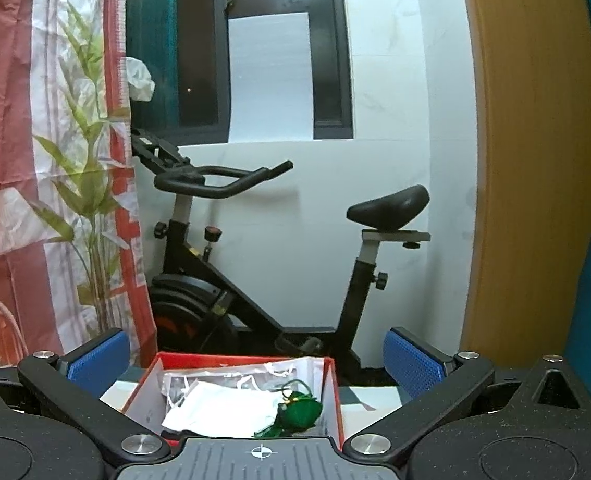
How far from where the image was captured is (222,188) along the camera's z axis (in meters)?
0.92

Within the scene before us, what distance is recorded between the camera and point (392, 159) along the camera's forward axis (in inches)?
52.46

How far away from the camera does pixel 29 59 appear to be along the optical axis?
59.2 cm

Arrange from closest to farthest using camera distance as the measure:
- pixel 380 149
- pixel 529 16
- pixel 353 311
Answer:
pixel 529 16, pixel 353 311, pixel 380 149

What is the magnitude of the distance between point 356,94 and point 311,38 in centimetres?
34.0

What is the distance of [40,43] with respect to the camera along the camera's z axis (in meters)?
0.61

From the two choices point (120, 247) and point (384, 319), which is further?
point (384, 319)

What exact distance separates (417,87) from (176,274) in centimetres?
104.6

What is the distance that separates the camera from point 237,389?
0.61 meters

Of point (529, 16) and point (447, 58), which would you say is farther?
point (447, 58)

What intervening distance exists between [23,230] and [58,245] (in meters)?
0.11

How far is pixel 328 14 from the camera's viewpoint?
1372 millimetres

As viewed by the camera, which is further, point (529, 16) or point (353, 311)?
point (353, 311)

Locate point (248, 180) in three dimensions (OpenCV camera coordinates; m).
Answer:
(-0.110, -0.143, 0.918)

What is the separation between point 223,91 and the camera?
1.50 meters

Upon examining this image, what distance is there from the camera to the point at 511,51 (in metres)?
0.65

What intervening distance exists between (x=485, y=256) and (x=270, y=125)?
101.0cm

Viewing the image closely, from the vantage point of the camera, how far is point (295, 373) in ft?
2.04

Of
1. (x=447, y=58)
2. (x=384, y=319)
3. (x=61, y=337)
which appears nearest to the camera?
(x=61, y=337)

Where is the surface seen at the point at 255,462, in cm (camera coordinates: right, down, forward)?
(-0.6, 3.5, 5.4)

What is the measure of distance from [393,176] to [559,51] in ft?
2.55

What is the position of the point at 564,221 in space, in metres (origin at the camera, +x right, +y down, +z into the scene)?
(0.598, -0.039, 0.711)

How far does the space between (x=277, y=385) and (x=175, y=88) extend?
140.2 cm
